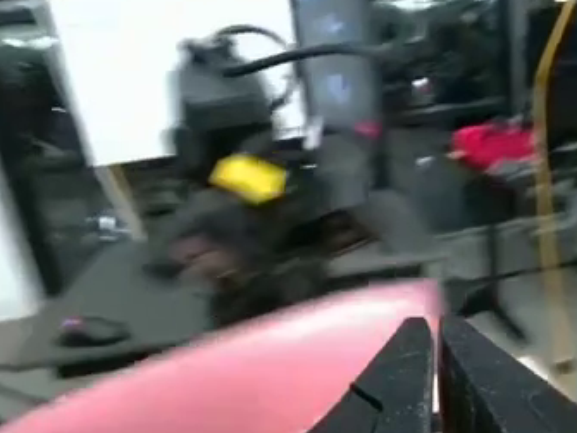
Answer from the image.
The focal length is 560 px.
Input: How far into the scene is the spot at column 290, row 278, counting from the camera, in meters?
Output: The spot at column 290, row 278 sits about 0.335 m away.
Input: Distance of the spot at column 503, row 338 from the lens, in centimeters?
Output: Looks like 250.9 cm.
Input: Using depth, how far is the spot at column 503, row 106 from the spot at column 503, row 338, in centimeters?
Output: My estimate is 174.3 cm.
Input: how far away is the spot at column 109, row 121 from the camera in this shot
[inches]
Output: Its depth is about 128.0 in.
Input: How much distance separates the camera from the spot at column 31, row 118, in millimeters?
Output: I'd say 3574 mm.
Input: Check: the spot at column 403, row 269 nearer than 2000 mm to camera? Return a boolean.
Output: true
